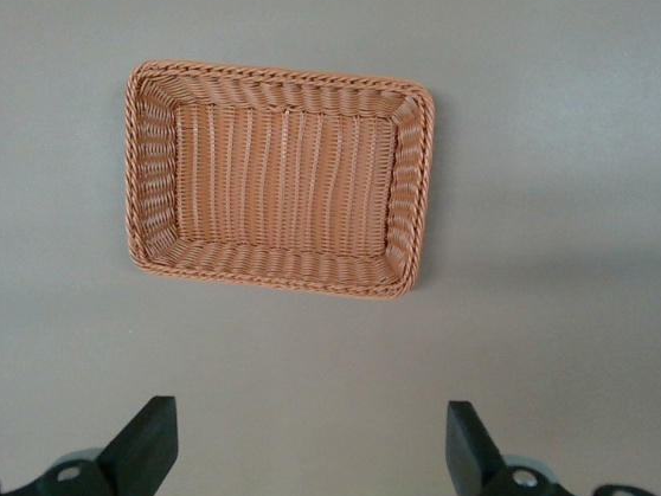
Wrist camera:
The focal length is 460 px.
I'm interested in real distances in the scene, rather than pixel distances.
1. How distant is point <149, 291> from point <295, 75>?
About 34.4 cm.
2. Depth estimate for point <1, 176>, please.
About 61.0 cm.
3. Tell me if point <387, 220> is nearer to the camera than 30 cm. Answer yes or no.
No.
